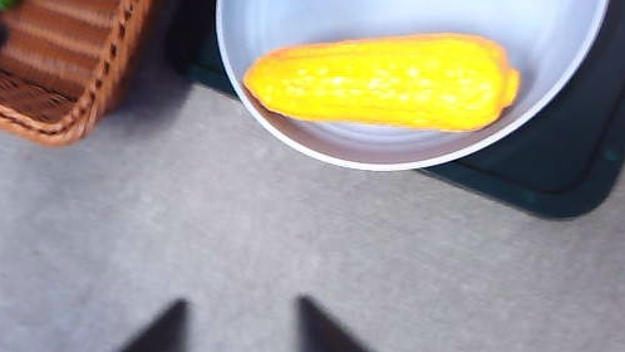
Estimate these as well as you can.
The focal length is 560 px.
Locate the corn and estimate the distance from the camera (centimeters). (382, 81), 27.9 cm
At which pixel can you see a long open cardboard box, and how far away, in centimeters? no long open cardboard box in this image
